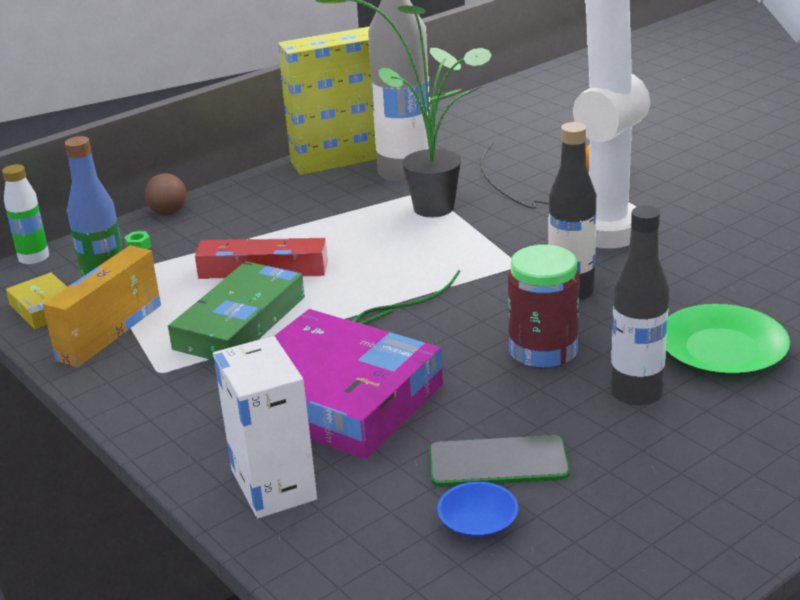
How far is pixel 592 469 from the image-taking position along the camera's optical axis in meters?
1.323

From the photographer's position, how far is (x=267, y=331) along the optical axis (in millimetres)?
1595

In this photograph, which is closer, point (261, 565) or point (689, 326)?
point (261, 565)

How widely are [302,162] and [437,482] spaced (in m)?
0.822

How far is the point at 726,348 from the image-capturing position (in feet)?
4.917

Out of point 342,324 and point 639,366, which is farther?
point 342,324

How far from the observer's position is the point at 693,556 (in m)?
1.201

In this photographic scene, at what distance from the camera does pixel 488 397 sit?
1.446 metres

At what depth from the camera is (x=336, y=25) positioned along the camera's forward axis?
5.187 meters

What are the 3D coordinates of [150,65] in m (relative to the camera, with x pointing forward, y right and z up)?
(4.932, -0.988, 0.928)

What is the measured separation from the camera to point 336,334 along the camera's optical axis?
1.482 m

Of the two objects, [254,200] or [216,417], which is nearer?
[216,417]

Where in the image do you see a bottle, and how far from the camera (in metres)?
[24, 216], 1.756 metres

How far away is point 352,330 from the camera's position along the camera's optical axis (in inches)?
58.59

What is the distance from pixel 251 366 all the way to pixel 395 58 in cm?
75.5

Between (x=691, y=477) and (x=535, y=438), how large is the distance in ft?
0.560

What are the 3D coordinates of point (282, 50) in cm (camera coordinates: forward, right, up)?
(192.4, -18.2, 38.5)

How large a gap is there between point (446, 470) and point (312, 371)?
203 mm
